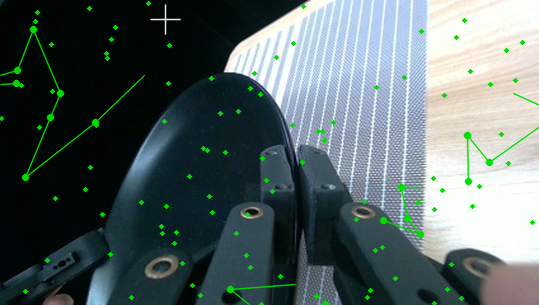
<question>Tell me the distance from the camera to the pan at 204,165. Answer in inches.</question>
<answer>The pan at 204,165 lies at roughly 7.7 inches from the camera.</answer>
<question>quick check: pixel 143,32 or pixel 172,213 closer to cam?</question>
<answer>Checking pixel 143,32 against pixel 172,213, the one with less depth is pixel 172,213.</answer>
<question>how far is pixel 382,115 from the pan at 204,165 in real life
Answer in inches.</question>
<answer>From the pan at 204,165 to pixel 382,115 it is 5.6 inches.</answer>
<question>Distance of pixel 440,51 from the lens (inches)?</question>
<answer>Pixel 440,51 has a depth from the camera of 8.0 inches.</answer>
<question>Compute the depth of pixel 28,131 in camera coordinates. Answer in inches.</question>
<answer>From where the picture was taken, pixel 28,131 is about 31.5 inches away.</answer>
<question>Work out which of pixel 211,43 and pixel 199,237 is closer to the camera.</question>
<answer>The nearer to the camera, of pixel 211,43 and pixel 199,237, is pixel 199,237.</answer>
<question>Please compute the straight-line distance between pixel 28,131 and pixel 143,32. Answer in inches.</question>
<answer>A straight line from pixel 28,131 to pixel 143,32 would be 18.5 inches long.</answer>
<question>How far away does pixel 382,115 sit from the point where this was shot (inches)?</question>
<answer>The image puts pixel 382,115 at a depth of 8.4 inches.</answer>
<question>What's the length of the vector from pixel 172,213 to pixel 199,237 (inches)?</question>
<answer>The distance from pixel 172,213 to pixel 199,237 is 1.5 inches.</answer>
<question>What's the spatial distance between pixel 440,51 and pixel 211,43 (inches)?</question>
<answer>The distance from pixel 440,51 to pixel 211,43 is 42.3 inches.</answer>
